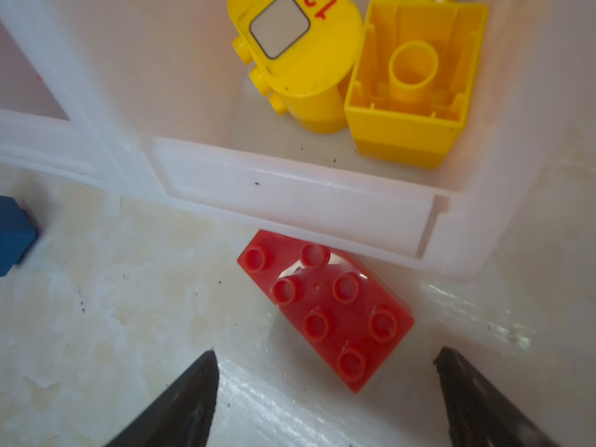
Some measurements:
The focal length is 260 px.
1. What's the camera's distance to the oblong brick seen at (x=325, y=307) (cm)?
Around 9.4 centimeters
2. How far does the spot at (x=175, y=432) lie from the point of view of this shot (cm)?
Around 8.0 centimeters
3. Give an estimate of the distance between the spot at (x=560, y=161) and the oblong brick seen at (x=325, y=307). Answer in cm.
Around 10.1 centimeters
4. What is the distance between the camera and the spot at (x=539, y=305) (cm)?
Around 8.7 centimeters
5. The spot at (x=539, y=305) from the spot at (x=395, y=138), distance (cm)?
Around 7.7 centimeters
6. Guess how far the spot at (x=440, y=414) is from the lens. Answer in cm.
Around 9.5 centimeters
